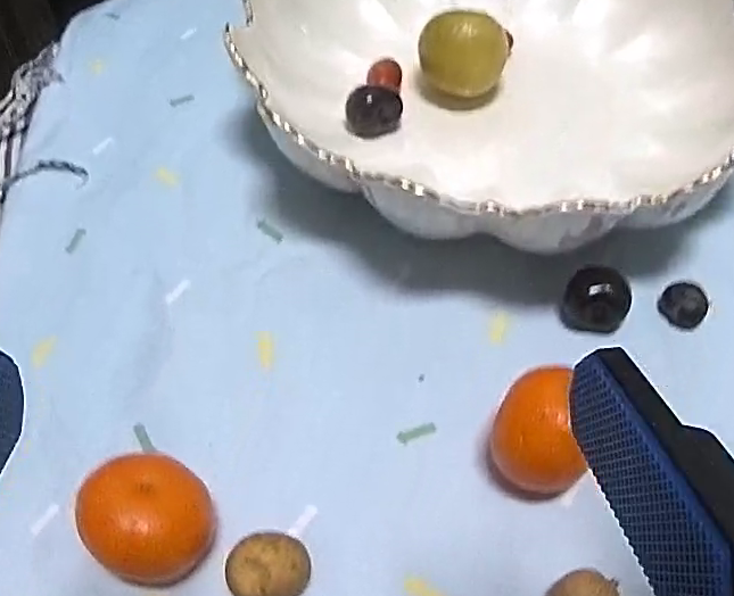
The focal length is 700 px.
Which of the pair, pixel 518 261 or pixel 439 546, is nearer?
pixel 439 546

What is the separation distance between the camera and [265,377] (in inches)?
10.57

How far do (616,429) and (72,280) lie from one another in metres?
0.257

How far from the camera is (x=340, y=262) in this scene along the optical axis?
0.302 metres

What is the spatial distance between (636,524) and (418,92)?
0.997ft

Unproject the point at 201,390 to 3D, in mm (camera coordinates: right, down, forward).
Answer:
(-63, 37, 265)

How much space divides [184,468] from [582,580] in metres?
0.133

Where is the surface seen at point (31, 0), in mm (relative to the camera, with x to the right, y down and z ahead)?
(-367, -315, 649)

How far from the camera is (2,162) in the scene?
347mm

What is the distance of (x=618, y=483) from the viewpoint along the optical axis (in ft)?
0.320

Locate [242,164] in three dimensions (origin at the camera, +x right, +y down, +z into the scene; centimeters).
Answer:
(-6.1, -6.6, 33.7)

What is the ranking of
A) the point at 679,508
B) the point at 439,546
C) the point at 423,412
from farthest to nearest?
the point at 423,412 → the point at 439,546 → the point at 679,508

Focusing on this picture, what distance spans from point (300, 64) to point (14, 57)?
50.2cm

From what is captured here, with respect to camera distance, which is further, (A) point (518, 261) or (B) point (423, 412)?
(A) point (518, 261)

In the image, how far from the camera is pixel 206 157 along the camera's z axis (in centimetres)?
34.1

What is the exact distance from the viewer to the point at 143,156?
1.120ft

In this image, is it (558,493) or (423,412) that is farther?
(423,412)

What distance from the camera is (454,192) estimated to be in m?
0.316

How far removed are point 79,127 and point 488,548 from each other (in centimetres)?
29.7

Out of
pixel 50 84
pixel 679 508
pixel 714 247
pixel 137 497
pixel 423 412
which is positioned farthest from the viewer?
pixel 50 84

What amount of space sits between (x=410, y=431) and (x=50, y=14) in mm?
657

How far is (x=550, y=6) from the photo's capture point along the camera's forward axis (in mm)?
394

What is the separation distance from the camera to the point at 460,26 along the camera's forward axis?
0.323 metres
